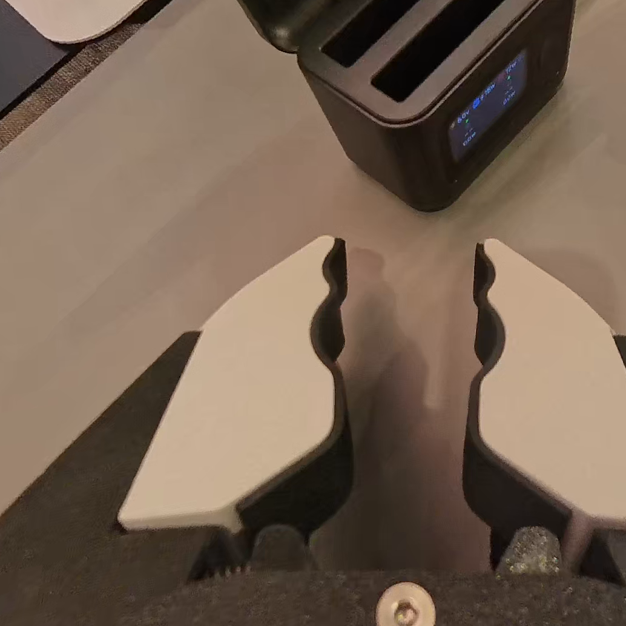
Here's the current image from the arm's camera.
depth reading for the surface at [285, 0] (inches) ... 5.1
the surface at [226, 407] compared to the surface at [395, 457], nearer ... surface at [226, 407]
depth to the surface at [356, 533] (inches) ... 5.5
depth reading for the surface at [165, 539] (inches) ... 2.6
